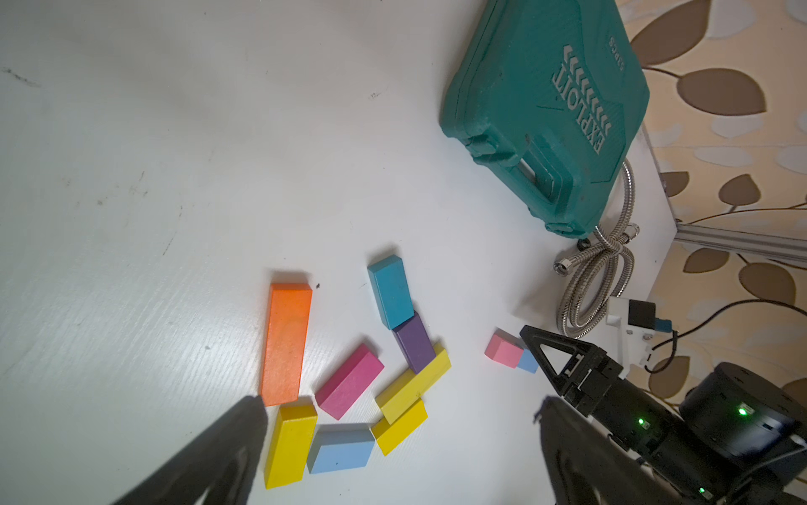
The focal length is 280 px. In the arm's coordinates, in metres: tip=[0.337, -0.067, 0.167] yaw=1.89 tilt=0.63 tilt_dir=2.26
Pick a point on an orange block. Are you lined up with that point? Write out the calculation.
Orange block: at (290, 297)
Going straight down, the gripper lands at: (291, 278)
Gap right in the picture ≈ -0.005 m
Gap up in the picture ≈ -0.009 m
Picture right, in the arm's axes = (cos(yaw), sin(yaw)) = (cos(1.89), sin(1.89)) = (-0.314, 0.949)
Picture up, in the arm's axes = (-sin(yaw), cos(yaw)) = (-0.949, -0.314)
Move = gap right × picture right + gap up × picture up = -0.005 × (-0.314, 0.949) + (-0.009) × (-0.949, -0.314) = (0.010, -0.002) m
Target = tip + move = (0.337, -0.067) + (0.010, -0.002) = (0.347, -0.069) m
Length of the move = √(0.010² + (-0.002)²) = 0.010 m
Lined up (within 0.02 m)? 0.010 < 0.02, so yes
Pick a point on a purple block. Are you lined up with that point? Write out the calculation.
Purple block: at (410, 333)
Going straight down, the gripper lands at: (291, 278)
Gap right in the picture ≈ 0.104 m
Gap up in the picture ≈ -0.071 m
Picture right, in the arm's axes = (cos(yaw), sin(yaw)) = (cos(1.89), sin(1.89)) = (-0.314, 0.949)
Picture up, in the arm's axes = (-sin(yaw), cos(yaw)) = (-0.949, -0.314)
Move = gap right × picture right + gap up × picture up = 0.104 × (-0.314, 0.949) + (-0.071) × (-0.949, -0.314) = (0.035, 0.121) m
Target = tip + move = (0.337, -0.067) + (0.035, 0.121) = (0.372, 0.054) m
Length of the move = √(0.035² + 0.121²) = 0.126 m
Lined up (within 0.02 m)? 0.126 ≥ 0.02, so no
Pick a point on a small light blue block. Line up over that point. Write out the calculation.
Small light blue block: at (340, 449)
Going straight down, the gripper lands at: (291, 278)
Gap right in the picture ≈ 0.027 m
Gap up in the picture ≈ -0.162 m
Picture right, in the arm's axes = (cos(yaw), sin(yaw)) = (cos(1.89), sin(1.89)) = (-0.314, 0.949)
Picture up, in the arm's axes = (-sin(yaw), cos(yaw)) = (-0.949, -0.314)
Move = gap right × picture right + gap up × picture up = 0.027 × (-0.314, 0.949) + (-0.162) × (-0.949, -0.314) = (0.145, 0.076) m
Target = tip + move = (0.337, -0.067) + (0.145, 0.076) = (0.482, 0.009) m
Length of the move = √(0.145² + 0.076²) = 0.164 m
Lined up to begin with (within 0.02 m)? 0.164 ≥ 0.02, so no
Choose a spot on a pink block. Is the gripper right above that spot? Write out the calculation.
Pink block: at (337, 395)
Going straight down, the gripper lands at: (291, 278)
Gap right in the picture ≈ 0.027 m
Gap up in the picture ≈ -0.106 m
Picture right, in the arm's axes = (cos(yaw), sin(yaw)) = (cos(1.89), sin(1.89)) = (-0.314, 0.949)
Picture up, in the arm's axes = (-sin(yaw), cos(yaw)) = (-0.949, -0.314)
Move = gap right × picture right + gap up × picture up = 0.027 × (-0.314, 0.949) + (-0.106) × (-0.949, -0.314) = (0.092, 0.059) m
Target = tip + move = (0.337, -0.067) + (0.092, 0.059) = (0.429, -0.008) m
Length of the move = √(0.092² + 0.059²) = 0.109 m
Lined up (within 0.02 m)? 0.109 ≥ 0.02, so no
